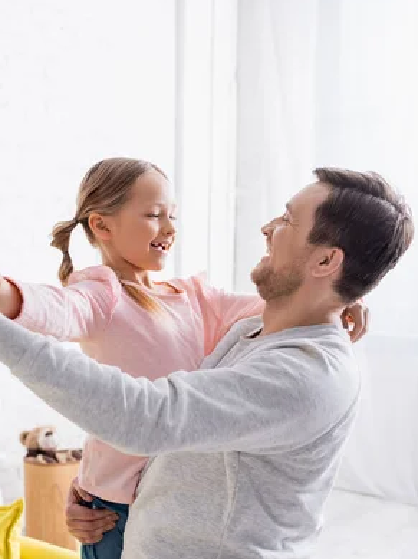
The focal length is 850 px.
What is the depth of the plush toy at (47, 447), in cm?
348.6
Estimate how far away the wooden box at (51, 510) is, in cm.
339.6
